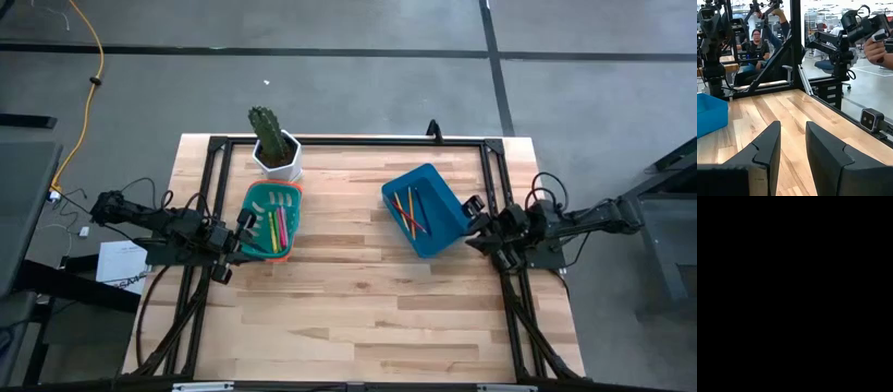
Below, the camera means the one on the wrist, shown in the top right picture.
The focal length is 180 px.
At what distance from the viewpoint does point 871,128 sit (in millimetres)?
447

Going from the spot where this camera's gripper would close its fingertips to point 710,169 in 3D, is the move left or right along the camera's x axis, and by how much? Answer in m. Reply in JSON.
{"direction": "left", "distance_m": 0.018}

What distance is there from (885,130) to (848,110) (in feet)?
7.896

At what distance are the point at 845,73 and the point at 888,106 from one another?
2.276m

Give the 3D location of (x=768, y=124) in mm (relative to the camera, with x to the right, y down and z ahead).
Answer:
(-80, 78, 515)

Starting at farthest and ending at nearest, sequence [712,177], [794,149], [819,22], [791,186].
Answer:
[819,22]
[794,149]
[791,186]
[712,177]

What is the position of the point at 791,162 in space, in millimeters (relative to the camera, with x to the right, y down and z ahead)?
(-7, 132, 360)

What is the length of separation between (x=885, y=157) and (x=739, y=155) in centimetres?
37.9

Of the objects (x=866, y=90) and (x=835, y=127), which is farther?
(x=866, y=90)

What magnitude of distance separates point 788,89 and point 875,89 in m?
3.256

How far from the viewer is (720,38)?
21.77 inches

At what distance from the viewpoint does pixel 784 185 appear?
0.304 metres

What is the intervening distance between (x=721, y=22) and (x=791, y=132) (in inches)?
15.58

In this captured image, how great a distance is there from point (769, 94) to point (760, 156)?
72.3 cm

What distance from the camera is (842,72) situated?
0.912 metres

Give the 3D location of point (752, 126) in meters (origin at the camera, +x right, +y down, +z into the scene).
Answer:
(-0.126, 0.083, 0.506)

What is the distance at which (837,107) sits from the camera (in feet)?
3.075

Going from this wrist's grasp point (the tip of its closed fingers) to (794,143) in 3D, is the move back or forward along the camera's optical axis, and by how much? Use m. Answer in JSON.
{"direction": "forward", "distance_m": 0.310}

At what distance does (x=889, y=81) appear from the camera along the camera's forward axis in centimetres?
413.8

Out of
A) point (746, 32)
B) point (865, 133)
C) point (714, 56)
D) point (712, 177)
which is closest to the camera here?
point (712, 177)

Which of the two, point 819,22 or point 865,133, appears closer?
point 865,133

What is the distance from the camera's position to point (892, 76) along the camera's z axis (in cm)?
448.3

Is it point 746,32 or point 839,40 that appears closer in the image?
point 746,32

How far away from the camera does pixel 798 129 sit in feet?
1.596

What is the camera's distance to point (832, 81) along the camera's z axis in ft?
2.908

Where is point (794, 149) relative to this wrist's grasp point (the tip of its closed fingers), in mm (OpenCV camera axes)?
(-2, 97, 291)

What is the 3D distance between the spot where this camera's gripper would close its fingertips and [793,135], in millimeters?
353
